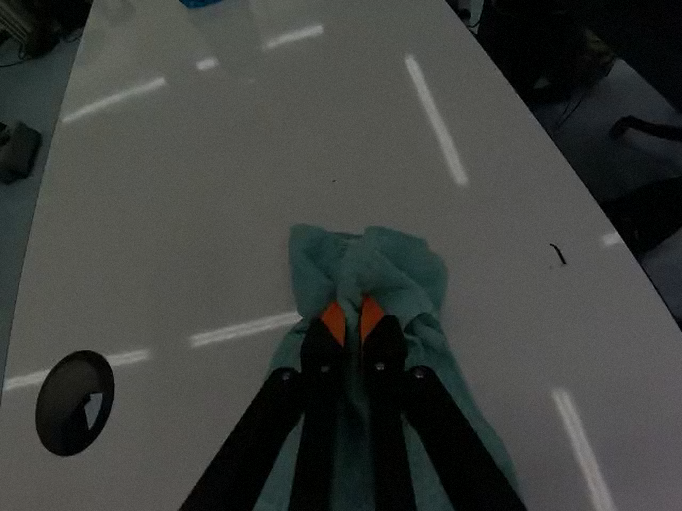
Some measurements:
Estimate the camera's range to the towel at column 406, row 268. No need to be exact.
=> 20 cm
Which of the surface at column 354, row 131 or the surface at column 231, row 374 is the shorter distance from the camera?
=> the surface at column 231, row 374
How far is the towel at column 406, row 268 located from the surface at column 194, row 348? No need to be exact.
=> 20 cm
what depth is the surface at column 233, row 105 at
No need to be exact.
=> 32 cm
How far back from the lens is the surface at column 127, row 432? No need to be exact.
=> 21 cm
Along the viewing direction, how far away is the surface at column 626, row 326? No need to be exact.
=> 19 cm
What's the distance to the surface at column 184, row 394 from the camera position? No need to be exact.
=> 21 cm
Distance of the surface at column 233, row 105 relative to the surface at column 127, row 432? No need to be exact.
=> 36 cm
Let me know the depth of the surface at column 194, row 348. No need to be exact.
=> 22 cm
